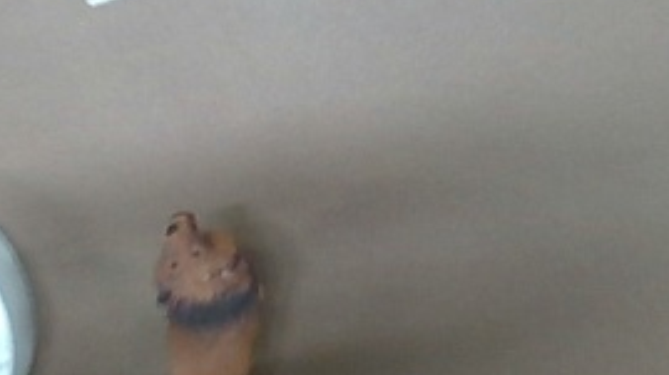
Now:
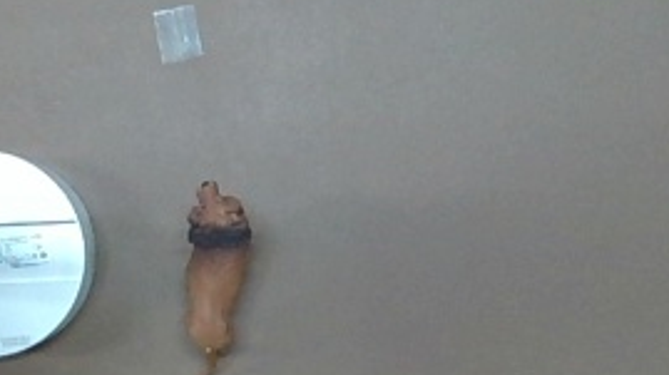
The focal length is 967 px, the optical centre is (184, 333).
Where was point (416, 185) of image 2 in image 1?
[513, 151]
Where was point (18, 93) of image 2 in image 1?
out of view
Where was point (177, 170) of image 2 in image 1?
[136, 169]
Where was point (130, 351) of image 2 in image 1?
out of view
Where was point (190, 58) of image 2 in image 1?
out of view
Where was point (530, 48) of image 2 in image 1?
out of view
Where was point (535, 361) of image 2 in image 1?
out of view
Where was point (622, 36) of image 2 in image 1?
out of view
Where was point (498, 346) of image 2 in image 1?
out of view
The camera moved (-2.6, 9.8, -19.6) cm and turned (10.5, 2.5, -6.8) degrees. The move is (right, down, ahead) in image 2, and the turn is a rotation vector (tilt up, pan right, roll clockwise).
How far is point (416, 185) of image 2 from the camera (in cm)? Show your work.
Match in image 1: (513, 151)
Lens distortion: small
With the camera's turn undone = (513, 151) rotated by (-10.5, -2.5, 6.8) degrees = (471, 368)
Shift in y = 368 − 185 = 183 px
Pixels from centre = 368 − 333 = 35 px
Depth = (focal length × move down − pixels from centre × move ahead) / shift = (967 × 9.8 − 35 × (-19.6)) / 183 = (9476.6 − (-686)) / 183 = 10162.6 / 183 = 55.5 cm
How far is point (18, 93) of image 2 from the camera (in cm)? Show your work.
Match in image 1: out of view, so can't triangulate
Depth by eye ≈ 56.2 cm
